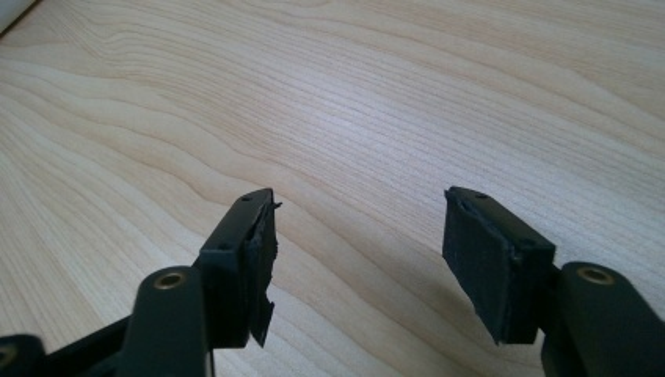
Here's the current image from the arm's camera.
more remote of point (272, 165) and point (461, 193) ... point (272, 165)
3D distance between point (141, 305) and point (272, 165) ... 10.5 cm
point (535, 22) camera depth ... 15.6 cm
point (141, 305) depth ... 6.0 cm
point (225, 357) distance to camera ... 12.6 cm
point (494, 18) vs point (254, 316) farther ... point (494, 18)
Distance (point (225, 357), point (461, 193)) ... 10.2 cm
